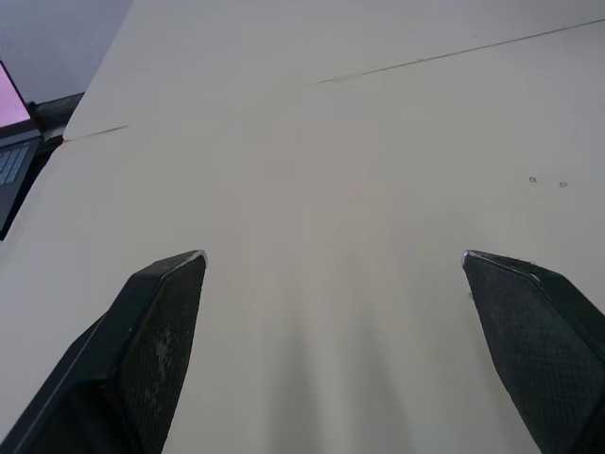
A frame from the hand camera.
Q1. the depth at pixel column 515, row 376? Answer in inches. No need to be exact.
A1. 3

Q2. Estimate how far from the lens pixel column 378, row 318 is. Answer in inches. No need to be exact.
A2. 6

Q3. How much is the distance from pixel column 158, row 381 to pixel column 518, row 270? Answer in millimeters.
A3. 74

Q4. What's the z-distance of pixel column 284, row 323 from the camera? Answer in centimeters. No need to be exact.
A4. 16

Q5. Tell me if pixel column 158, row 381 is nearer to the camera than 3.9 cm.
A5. No.

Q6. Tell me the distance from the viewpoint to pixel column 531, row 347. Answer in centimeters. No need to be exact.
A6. 7

